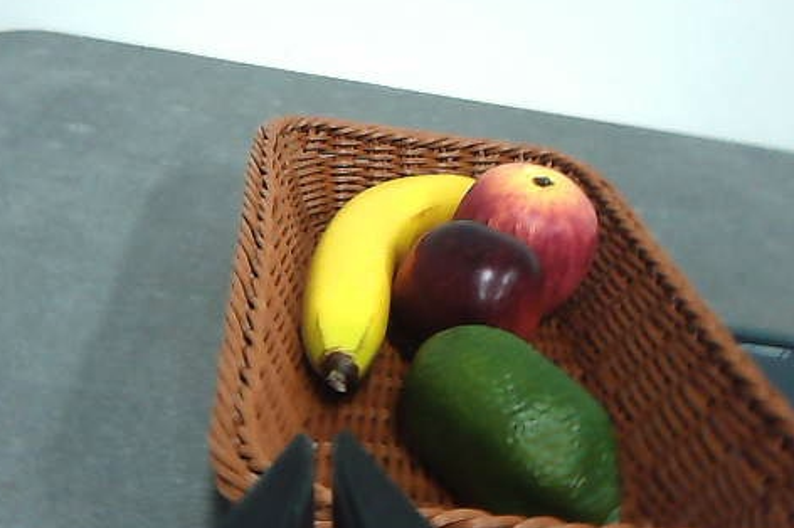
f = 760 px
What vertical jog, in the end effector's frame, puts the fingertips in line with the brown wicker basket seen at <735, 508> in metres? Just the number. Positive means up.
-0.091

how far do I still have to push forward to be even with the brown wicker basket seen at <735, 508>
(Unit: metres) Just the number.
0.105

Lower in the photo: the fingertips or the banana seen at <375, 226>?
the fingertips

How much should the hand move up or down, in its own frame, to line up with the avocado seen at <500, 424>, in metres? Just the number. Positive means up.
-0.060

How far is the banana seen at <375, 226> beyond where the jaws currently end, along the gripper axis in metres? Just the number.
0.238

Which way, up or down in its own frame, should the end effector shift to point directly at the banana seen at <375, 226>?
down

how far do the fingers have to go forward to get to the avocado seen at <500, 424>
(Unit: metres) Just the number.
0.107

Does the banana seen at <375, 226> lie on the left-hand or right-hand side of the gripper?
right

